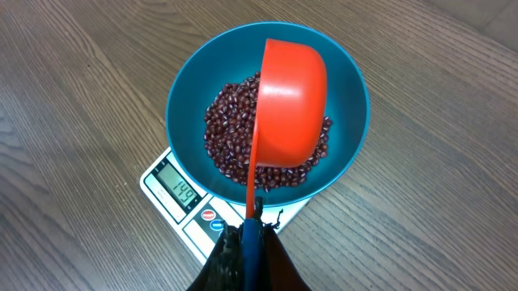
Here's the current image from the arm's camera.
How much farther forward along the gripper's pointing direction is the light blue bowl located at (x=225, y=61) than the fingertips? Round it. -> 20 centimeters forward.
How much farther forward along the gripper's pointing direction is the scoop located at (x=290, y=109) than the fingertips? Round it. -> 5 centimeters forward.
How much farther forward along the gripper's pointing direction is the white scale located at (x=193, y=210) than the fingertips? Round it. -> 15 centimeters forward.
Align with the scoop located at (x=290, y=109): left or right? -> Right for the scoop located at (x=290, y=109).
Find the gripper displacement, left-right and up-down in the camera view, that aligns it with the light blue bowl located at (x=225, y=61). Round it. -> Translate 3 centimeters to the left and 4 centimeters up.
Need to know: does aligning with the white scale located at (x=193, y=210) require a leftward move of the jaws? (yes/no) -> Yes.
